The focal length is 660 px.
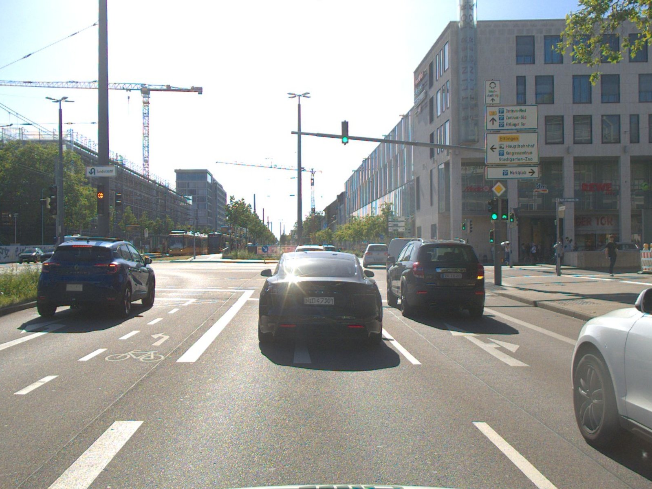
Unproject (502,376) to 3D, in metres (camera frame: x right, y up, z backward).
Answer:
(2.17, -1.55, -8.15)

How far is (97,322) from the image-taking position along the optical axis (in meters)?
12.9

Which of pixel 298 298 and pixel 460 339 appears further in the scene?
pixel 460 339

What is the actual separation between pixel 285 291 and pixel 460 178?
5282 centimetres

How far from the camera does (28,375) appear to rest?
7.61m

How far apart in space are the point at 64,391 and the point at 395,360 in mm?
4388

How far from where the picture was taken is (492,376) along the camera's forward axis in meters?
8.18

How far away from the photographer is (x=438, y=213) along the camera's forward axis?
66.4 metres

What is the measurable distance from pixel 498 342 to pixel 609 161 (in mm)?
58685

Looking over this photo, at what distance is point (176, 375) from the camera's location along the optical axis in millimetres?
7858

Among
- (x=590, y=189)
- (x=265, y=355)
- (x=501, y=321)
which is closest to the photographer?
(x=265, y=355)

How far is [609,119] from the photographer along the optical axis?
60.7 metres

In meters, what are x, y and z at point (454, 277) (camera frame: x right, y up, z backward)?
(2.77, -0.68, -14.23)

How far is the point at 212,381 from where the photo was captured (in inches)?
295

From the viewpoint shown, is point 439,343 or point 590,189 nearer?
point 439,343

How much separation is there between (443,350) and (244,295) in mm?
10792

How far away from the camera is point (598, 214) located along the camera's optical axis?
2592 inches

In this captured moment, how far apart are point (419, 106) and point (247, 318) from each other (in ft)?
206

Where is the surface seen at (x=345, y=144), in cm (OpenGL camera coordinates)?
(75, 369, -2558)

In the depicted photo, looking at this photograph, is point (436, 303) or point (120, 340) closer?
point (120, 340)

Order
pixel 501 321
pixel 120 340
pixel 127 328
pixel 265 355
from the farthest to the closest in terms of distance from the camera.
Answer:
pixel 501 321
pixel 127 328
pixel 120 340
pixel 265 355

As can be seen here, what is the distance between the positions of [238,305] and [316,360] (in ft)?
26.1

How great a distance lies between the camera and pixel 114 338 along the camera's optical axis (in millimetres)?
10750
